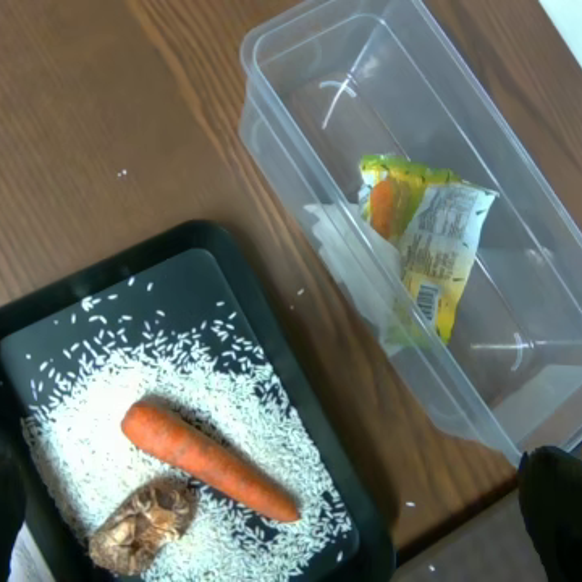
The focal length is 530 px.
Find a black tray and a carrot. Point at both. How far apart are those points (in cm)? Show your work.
Black tray: at (2, 333), depth ≈ 34.0 cm
Carrot: at (157, 430), depth ≈ 33.2 cm
Difference across the image ≈ 12.0 cm
Depth difference = 34.0 - 33.2 = 0.8 cm
Distance = sqrt(difference across the image^2 + depth difference^2) = sqrt(12.0^2 + 0.8^2) = 12.0 cm
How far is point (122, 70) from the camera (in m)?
0.396
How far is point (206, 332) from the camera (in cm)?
37.5
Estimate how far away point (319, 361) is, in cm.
39.4
